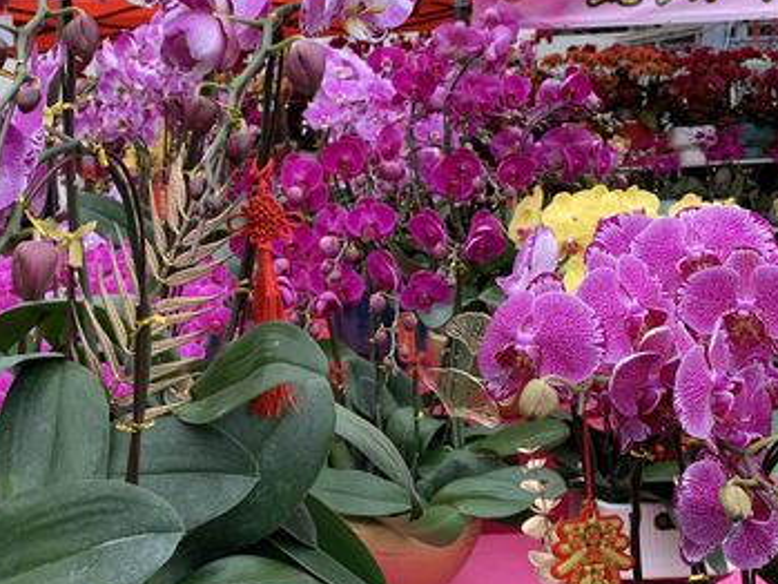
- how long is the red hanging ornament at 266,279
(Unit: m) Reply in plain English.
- A ruler laid along the red hanging ornament at 266,279 would read about 0.17 m.
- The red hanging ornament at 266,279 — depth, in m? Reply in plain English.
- The distance from the camera to the red hanging ornament at 266,279 comes out to 1.23 m.
